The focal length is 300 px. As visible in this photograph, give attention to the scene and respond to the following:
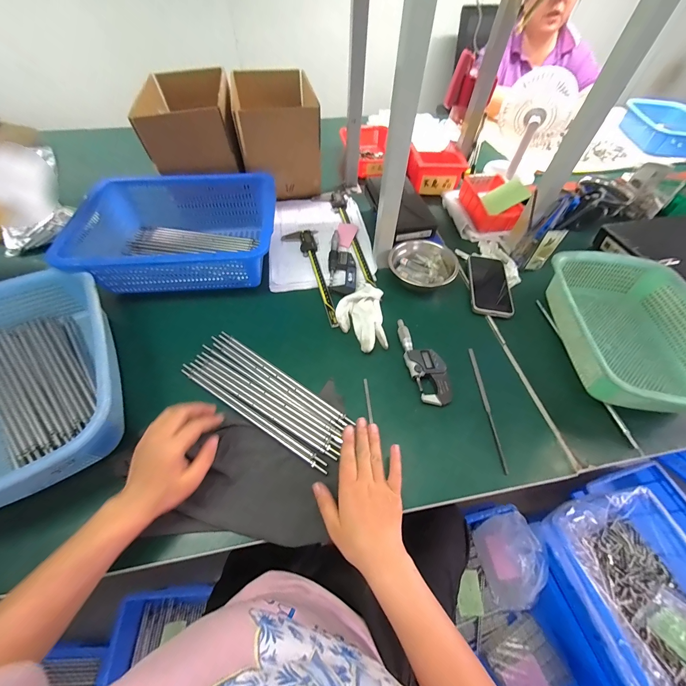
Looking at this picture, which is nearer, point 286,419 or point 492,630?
point 286,419

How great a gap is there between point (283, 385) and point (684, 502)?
1.296 metres

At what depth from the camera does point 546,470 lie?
1.342ft

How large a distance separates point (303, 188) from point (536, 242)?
52.6 cm

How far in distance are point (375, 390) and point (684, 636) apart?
2.829ft

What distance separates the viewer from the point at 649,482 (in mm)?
974

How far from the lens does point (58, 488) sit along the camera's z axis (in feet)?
1.193

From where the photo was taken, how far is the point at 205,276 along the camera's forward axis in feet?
1.798

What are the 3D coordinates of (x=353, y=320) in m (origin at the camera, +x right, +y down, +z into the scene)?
(0.018, -0.040, 0.535)

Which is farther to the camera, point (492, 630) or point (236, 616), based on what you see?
point (492, 630)

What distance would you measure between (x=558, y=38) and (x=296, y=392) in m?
1.459

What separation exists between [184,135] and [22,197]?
0.356 metres

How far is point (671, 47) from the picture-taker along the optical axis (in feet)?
4.500

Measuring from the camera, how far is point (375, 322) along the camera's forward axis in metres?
0.523

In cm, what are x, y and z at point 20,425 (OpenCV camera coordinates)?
(-41.4, 10.7, 38.8)

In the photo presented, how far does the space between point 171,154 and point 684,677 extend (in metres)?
1.508

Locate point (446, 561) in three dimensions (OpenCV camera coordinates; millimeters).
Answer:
(175, 372, 513)

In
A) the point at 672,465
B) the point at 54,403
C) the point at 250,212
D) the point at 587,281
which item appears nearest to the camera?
the point at 54,403

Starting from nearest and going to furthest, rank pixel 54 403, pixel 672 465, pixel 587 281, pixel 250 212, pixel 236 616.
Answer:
pixel 236 616
pixel 54 403
pixel 587 281
pixel 250 212
pixel 672 465

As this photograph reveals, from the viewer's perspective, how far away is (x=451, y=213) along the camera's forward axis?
70.1cm

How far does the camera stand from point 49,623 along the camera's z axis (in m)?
0.260

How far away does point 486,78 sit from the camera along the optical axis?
2.127 feet

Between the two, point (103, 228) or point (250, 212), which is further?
point (250, 212)
